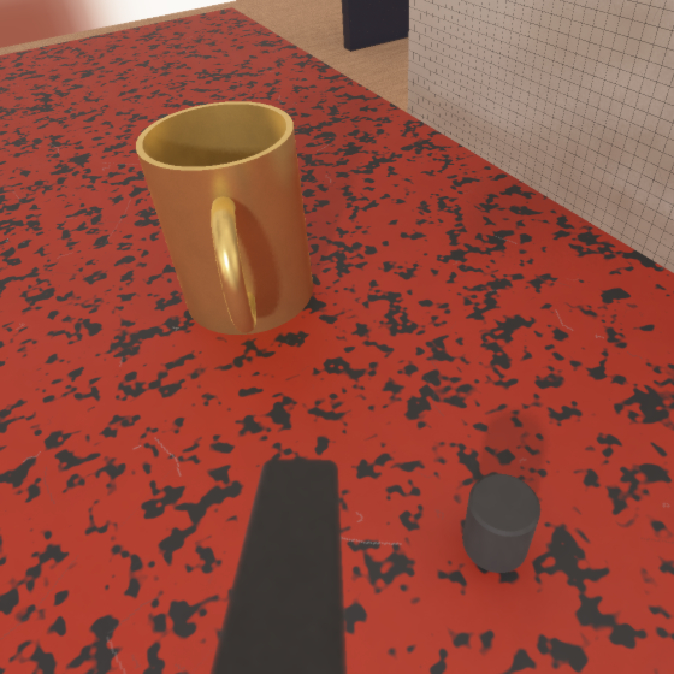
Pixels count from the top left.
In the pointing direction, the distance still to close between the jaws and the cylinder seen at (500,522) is 8.3 cm.
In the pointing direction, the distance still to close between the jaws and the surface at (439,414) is 15.7 cm.
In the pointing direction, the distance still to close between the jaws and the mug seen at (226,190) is 17.0 cm.
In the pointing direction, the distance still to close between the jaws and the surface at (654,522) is 10.6 cm.
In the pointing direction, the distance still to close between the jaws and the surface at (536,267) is 24.2 cm.
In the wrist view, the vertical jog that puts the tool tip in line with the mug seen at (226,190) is 5.5 cm up.
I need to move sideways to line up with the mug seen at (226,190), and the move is 8.3 cm to the left.
